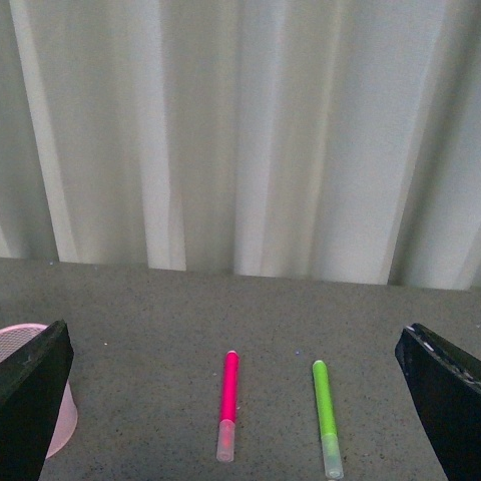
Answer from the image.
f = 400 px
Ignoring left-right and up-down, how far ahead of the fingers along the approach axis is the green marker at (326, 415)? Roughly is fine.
18 centimetres.
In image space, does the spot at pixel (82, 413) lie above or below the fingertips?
Below.
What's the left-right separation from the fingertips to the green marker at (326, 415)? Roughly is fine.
Right 12 centimetres.
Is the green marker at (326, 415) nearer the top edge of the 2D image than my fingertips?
No.
